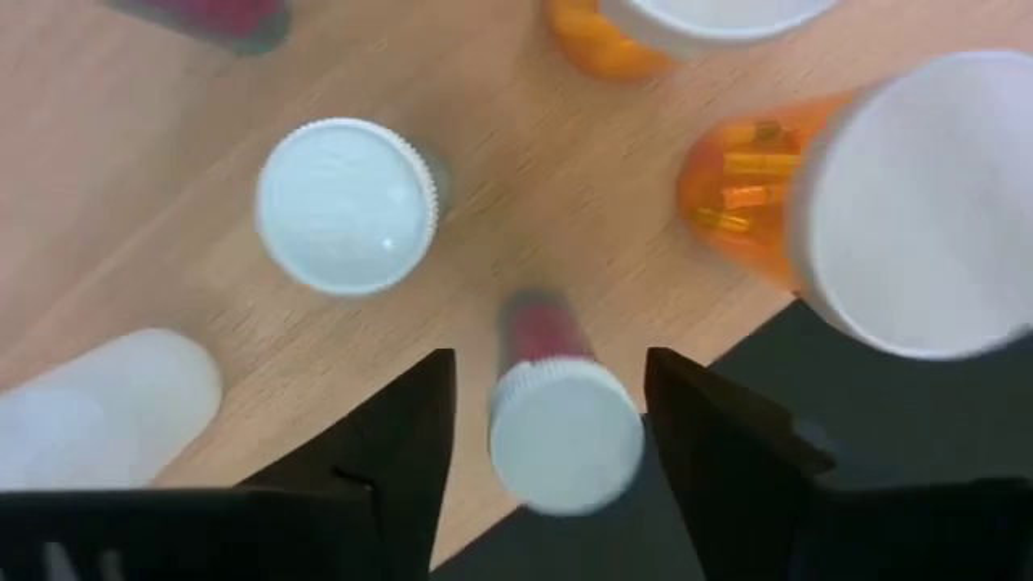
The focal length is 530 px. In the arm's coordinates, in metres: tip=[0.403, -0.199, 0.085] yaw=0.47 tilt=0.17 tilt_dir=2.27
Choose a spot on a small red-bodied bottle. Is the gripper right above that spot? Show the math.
Small red-bodied bottle: at (557, 423)
Where the gripper would land: (562, 381)
Offset right in the picture ≈ -0.003 m
Offset up in the picture ≈ 0.001 m
Picture right, in the arm's axes = (cos(yaw), sin(yaw)) = (cos(0.47), sin(0.47)) = (0.892, 0.453)
Picture up, in the arm's axes = (-sin(yaw), cos(yaw)) = (-0.453, 0.892)
Move = offset right × picture right + offset up × picture up = -0.003 × (0.892, 0.453) + 0.001 × (-0.453, 0.892) = (-0.003, 0.000) m
New position = tip + move = (0.403, -0.199) + (-0.003, 0.000) = (0.400, -0.199) m
Length of the move = √((-0.003)² + 0.000²) = 0.003 m
Lined up (within 0.02 m)? 0.003 < 0.02, so yes
